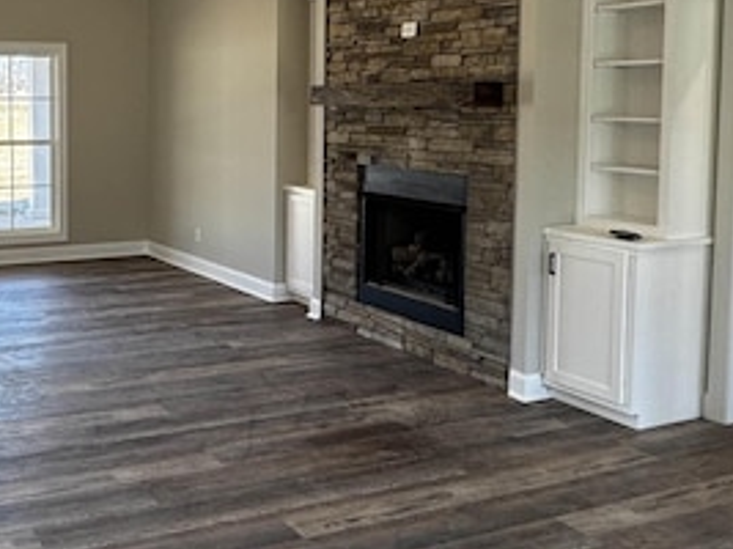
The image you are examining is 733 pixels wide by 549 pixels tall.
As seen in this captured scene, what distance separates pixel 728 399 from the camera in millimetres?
5060

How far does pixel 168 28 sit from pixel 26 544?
620 cm

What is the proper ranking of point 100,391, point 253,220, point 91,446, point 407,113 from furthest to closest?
point 253,220, point 407,113, point 100,391, point 91,446

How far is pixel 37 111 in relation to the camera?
8.44 meters

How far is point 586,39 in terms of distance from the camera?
16.6ft

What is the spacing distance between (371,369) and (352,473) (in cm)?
159

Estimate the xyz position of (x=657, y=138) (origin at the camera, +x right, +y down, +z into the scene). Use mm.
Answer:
(1467, -731, 5193)

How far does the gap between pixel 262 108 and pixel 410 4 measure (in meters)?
1.90

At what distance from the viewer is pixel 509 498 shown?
13.0 feet

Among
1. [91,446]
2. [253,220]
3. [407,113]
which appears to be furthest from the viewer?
[253,220]

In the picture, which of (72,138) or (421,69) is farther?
(72,138)

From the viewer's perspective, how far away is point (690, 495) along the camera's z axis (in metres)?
4.14

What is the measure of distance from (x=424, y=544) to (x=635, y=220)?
2.46 meters

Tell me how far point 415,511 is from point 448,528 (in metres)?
0.16

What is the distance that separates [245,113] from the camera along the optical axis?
7.41 metres

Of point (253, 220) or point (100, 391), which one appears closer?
point (100, 391)

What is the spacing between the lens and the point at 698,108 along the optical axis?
4829 mm

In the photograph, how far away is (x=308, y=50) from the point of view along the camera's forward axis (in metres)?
7.04

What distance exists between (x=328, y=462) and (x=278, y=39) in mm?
3775

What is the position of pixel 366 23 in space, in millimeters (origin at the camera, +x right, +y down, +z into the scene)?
(-4, -1630, 6003)

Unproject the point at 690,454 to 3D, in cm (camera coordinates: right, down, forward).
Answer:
(137, 76, 461)

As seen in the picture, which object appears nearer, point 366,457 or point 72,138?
point 366,457

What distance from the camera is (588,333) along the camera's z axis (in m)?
5.00
